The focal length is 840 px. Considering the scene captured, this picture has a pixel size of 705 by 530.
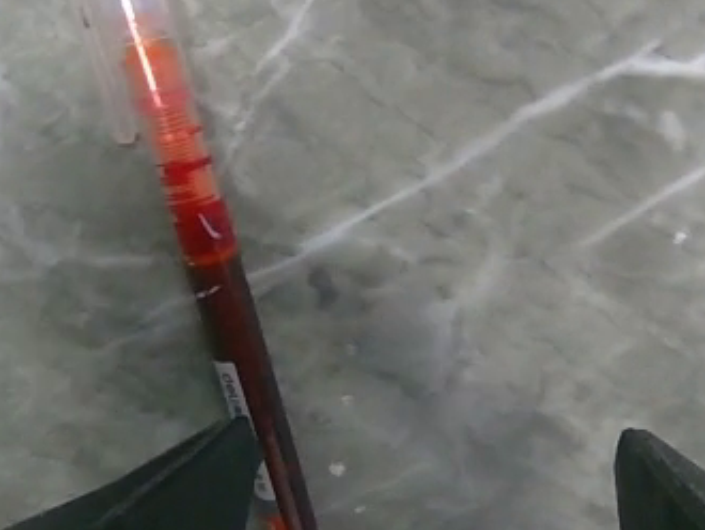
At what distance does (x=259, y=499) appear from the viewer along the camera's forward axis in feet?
0.550

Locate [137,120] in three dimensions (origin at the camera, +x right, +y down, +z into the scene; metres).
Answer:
(-0.035, -0.023, 0.146)

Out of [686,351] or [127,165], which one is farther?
[686,351]

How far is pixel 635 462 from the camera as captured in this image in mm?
129

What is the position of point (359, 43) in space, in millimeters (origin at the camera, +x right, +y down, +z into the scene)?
(2, -38, 151)

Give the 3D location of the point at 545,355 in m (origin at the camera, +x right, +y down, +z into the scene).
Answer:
(0.042, 0.020, 0.176)

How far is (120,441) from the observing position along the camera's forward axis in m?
0.159

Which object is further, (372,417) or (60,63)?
(372,417)

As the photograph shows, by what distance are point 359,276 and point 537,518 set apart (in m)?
0.074

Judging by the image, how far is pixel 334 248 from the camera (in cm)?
15.9

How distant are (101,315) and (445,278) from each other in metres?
0.064

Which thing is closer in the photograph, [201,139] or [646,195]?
[201,139]

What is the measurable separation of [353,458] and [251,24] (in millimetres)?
85

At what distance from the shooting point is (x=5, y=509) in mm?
157

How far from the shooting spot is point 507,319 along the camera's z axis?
0.564ft

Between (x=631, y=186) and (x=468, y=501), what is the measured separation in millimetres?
77

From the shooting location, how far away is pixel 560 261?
171 millimetres

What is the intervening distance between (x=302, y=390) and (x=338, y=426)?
1.1cm

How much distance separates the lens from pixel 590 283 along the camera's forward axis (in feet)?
0.572

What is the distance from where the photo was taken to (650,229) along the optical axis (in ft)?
0.573

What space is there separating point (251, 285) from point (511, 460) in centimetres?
7.0
